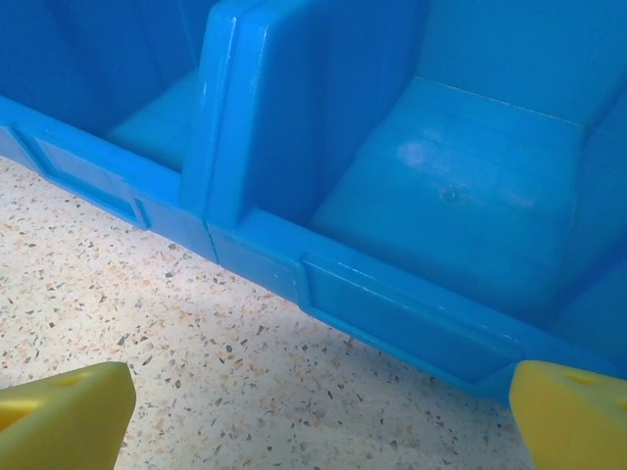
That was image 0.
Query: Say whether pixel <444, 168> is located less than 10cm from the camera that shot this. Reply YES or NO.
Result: NO
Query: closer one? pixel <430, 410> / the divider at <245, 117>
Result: the divider at <245, 117>
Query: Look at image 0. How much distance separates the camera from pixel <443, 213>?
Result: 21.4cm
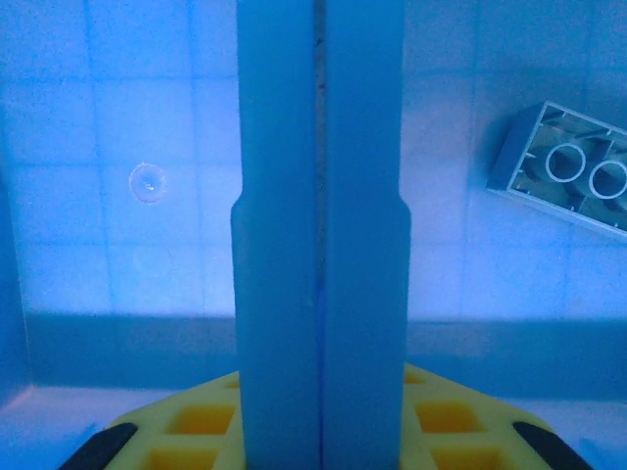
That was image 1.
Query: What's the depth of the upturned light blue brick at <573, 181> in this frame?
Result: 13.3cm
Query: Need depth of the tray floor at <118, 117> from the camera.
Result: 15.1cm
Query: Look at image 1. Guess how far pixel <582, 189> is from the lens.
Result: 13.3cm
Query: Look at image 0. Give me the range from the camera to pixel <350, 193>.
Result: 22.1cm
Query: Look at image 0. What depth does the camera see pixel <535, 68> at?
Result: 25.1cm
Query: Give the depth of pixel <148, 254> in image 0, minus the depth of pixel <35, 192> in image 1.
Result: 3.8cm
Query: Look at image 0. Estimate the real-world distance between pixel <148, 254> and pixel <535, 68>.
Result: 26.7cm
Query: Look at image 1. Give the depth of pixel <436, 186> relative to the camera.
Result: 14.7cm
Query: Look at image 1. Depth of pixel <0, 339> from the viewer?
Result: 16.4cm
